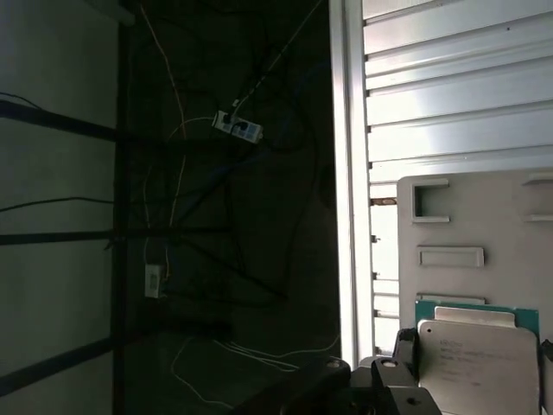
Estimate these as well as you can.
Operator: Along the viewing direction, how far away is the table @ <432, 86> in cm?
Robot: 33
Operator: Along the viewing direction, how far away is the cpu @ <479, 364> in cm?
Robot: 12
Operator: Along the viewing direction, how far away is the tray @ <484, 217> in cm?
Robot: 31
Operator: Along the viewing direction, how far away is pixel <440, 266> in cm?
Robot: 32
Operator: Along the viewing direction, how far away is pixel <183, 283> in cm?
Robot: 140
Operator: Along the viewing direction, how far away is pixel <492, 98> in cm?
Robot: 31
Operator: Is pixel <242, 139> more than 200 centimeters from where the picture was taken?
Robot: no
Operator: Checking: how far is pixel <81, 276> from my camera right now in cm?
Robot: 135
